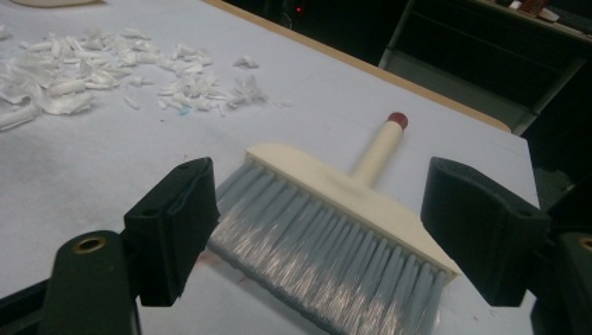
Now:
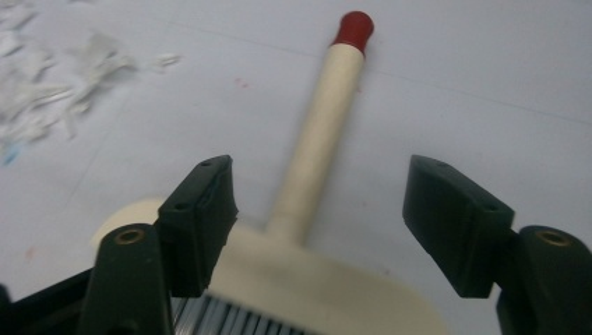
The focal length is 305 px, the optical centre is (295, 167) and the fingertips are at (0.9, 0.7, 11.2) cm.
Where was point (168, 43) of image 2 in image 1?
[286, 98]
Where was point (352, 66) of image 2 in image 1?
[397, 134]
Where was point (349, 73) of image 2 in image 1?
[395, 137]
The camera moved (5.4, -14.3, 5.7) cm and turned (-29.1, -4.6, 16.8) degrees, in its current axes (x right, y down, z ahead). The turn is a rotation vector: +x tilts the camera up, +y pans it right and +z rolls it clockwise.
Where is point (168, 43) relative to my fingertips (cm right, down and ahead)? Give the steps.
Match in image 1: (286, 98)
Lens distortion: small
With the camera's turn undone = (286, 98) rotated by (29.1, 4.6, -16.8) degrees = (259, -99)
Disparity in y = -99 - 43 = -142 px
Pixels from centre = -99 - 167 = -266 px
Depth = (focal length · move down - pixels from centre · move ahead) / disparity = (305 · (-14.3) - (-266) · 5.7) / (-142) = (-4361.5 - (-1516.2)) / (-142) = -2845.3 / (-142) = 20.0 cm
Right of the camera = (x - centre x) · depth / focal length = (168 - 295) · 20.0 / 305 = -8.3 cm
Down from the camera = (y - centre y) · depth / focal length = (43 - 167) · 20.0 / 305 = -8.1 cm
Offset = (right, down, depth) - fingertips = (-8.3, -8.1, 20.0) - (0.9, 0.7, 11.2) = (-9.2, -8.8, 8.8) cm
Would closing now pinch that exact spot? no
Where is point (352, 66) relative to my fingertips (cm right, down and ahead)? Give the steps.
Match in image 1: (397, 134)
Lens distortion: small
With the camera's turn undone = (397, 134) rotated by (29.1, 4.6, -16.8) degrees = (410, -96)
Disparity in y = -96 - 66 = -162 px
Pixels from centre = -96 - 167 = -263 px
Depth = (focal length · move down - pixels from centre · move ahead) / disparity = (305 · (-14.3) - (-263) · 5.7) / (-162) = (-4361.5 - (-1499.1)) / (-162) = -2862.4 / (-162) = 17.7 cm
Right of the camera = (x - centre x) · depth / focal length = (352 - 295) · 17.7 / 305 = 3.3 cm
Down from the camera = (y - centre y) · depth / focal length = (66 - 167) · 17.7 / 305 = -5.9 cm
Offset = (right, down, depth) - fingertips = (3.3, -5.9, 17.7) - (0.9, 0.7, 11.2) = (2.4, -6.6, 6.5) cm
Would closing now pinch that exact spot? no
